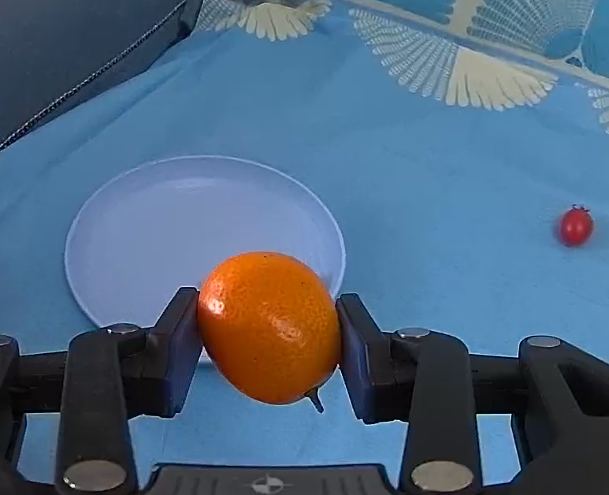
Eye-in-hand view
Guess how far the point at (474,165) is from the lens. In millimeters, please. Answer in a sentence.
That's 515 mm.
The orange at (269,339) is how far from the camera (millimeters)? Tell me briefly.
Around 120 mm.
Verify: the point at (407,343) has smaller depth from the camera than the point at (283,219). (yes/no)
yes
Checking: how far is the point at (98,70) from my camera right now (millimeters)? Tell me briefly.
Around 520 mm.
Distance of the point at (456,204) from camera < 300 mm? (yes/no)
no
